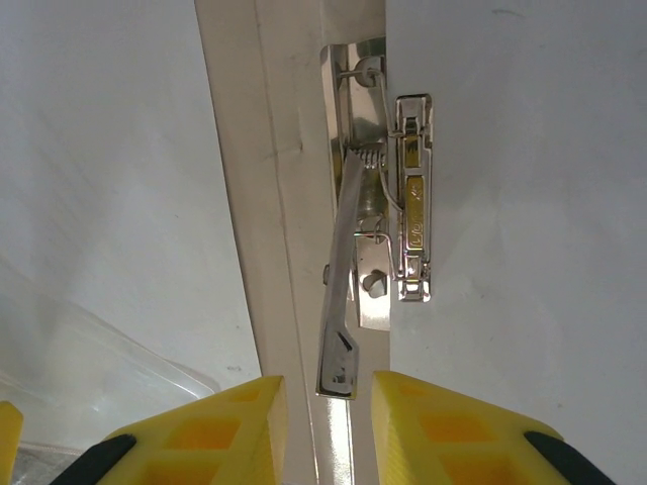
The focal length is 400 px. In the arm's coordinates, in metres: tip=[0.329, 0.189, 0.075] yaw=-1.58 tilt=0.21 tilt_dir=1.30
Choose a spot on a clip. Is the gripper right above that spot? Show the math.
Clip: pixel (409, 202)
Going straight down, the gripper lands at: (335, 367)
Error right in the image: about 0.017 m
Error up in the image: about 0.029 m
Image right, in the arm's axes = (cos(yaw), sin(yaw)) = (cos(-1.58), sin(-1.58)) = (-0.009, -1.000)
Image up, in the arm's axes = (-sin(yaw), cos(yaw)) = (1.000, -0.009)
Move = error right * image right + error up * image up = 0.017 * (-0.009, -1.000) + 0.029 * (1.000, -0.009) = (0.029, -0.017) m
Goal = tip + move = (0.329, 0.189) + (0.029, -0.017) = (0.358, 0.172) m
Length of the move = sqrt(0.029^2 + (-0.017)^2) = 0.034 m
Lined up (within 0.02 m)? 0.034 >= 0.02, so no
